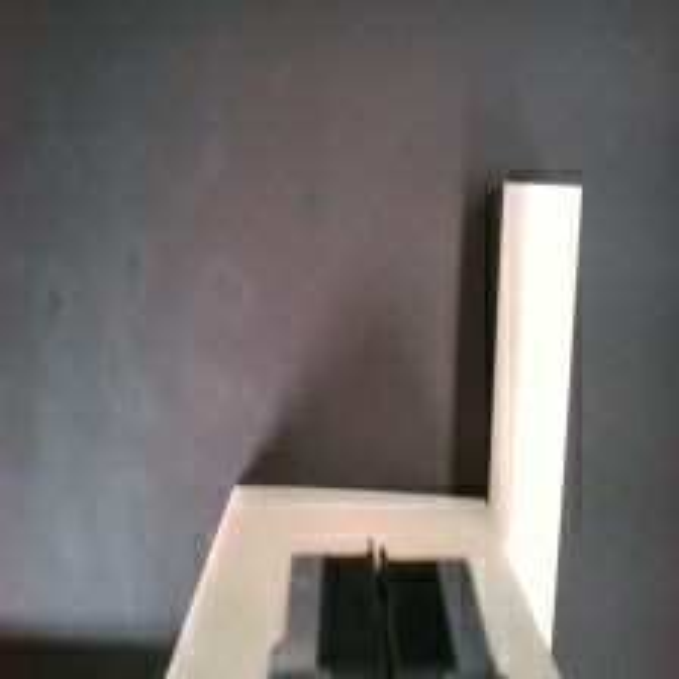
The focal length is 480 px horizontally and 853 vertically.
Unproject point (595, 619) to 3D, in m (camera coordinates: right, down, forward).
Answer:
(0.122, 0.078, 0.233)

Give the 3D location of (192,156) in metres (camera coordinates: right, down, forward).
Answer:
(-0.067, -0.044, 0.212)

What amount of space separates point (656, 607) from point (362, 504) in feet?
0.484

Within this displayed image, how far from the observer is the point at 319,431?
0.735ft

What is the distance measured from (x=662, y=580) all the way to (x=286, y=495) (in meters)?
0.182

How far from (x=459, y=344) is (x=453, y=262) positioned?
0.84 inches

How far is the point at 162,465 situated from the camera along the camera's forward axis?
22.6 cm

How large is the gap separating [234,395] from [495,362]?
12.0 cm

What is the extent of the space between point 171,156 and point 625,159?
7.87 inches

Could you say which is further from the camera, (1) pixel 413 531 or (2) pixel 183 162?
(2) pixel 183 162

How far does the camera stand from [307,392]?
0.222 m

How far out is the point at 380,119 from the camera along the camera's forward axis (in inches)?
8.26

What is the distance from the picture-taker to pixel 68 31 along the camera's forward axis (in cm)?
20.7

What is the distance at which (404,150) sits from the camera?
21.1 cm

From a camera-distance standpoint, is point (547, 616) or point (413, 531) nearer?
point (413, 531)

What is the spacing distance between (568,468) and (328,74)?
0.492 ft

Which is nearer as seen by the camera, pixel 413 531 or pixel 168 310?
pixel 413 531

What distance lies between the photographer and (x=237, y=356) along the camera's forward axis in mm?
220

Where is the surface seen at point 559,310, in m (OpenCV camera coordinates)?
(0.084, -0.005, 0.188)

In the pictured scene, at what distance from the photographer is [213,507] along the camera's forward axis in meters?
0.228

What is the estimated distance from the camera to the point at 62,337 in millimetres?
220
